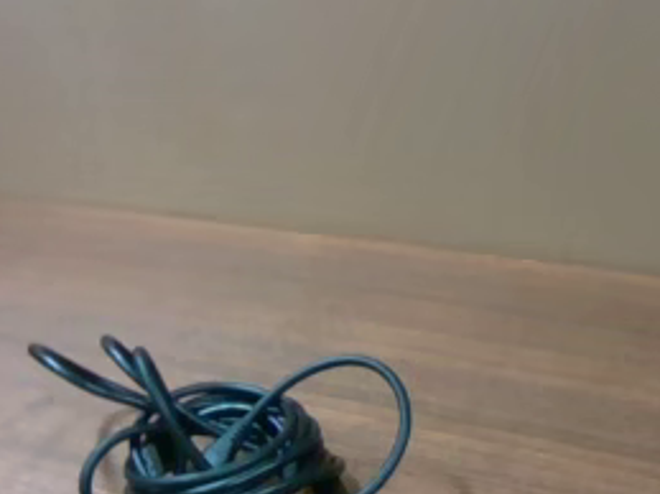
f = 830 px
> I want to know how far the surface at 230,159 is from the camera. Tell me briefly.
Around 755 millimetres.
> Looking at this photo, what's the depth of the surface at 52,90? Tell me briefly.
Close to 825 millimetres.
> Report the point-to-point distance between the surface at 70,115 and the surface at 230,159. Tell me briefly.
approx 178 millimetres
